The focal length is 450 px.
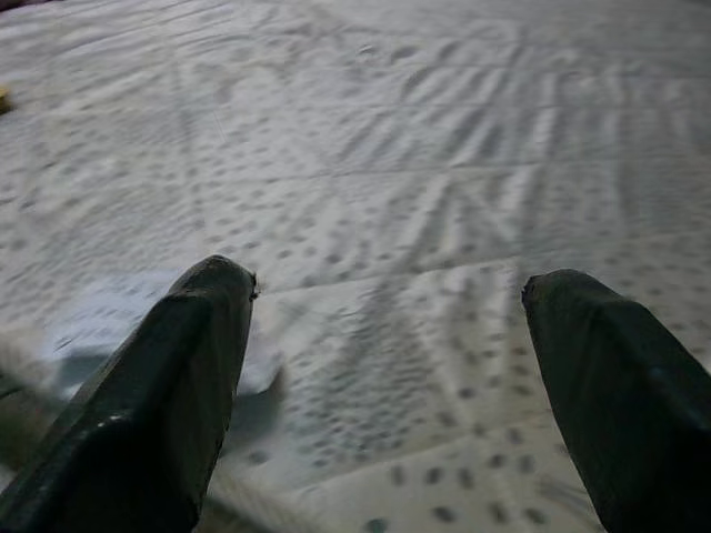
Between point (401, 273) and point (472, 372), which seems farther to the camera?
point (401, 273)

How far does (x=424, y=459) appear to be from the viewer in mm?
194

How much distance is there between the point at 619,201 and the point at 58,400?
403 millimetres

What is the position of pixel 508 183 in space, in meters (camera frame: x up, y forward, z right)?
(0.062, 0.362, 0.122)

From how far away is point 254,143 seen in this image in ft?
1.141

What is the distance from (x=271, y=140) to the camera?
0.354 m

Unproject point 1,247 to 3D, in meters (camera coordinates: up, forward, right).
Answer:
(0.007, 0.243, -0.192)

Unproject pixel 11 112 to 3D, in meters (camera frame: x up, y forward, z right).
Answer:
(0.109, 0.331, -0.254)

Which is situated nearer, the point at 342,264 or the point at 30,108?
the point at 342,264

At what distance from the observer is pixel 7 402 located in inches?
7.80

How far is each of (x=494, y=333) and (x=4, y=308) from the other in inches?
9.84

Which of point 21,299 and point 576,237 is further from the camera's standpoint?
point 576,237

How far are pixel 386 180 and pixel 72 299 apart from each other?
0.707ft

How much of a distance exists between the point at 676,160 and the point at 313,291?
1.338ft

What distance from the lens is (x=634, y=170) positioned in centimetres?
41.4

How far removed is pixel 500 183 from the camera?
1.180 ft

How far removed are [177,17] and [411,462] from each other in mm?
531

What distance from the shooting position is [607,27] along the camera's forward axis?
75.7 cm

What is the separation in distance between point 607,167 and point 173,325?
0.437 metres

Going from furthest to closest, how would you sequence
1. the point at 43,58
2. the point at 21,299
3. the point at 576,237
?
the point at 43,58 > the point at 576,237 > the point at 21,299

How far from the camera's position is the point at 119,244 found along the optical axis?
255 mm

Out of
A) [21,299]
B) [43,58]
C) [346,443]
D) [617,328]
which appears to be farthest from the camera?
[43,58]

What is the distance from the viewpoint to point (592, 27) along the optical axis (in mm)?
748
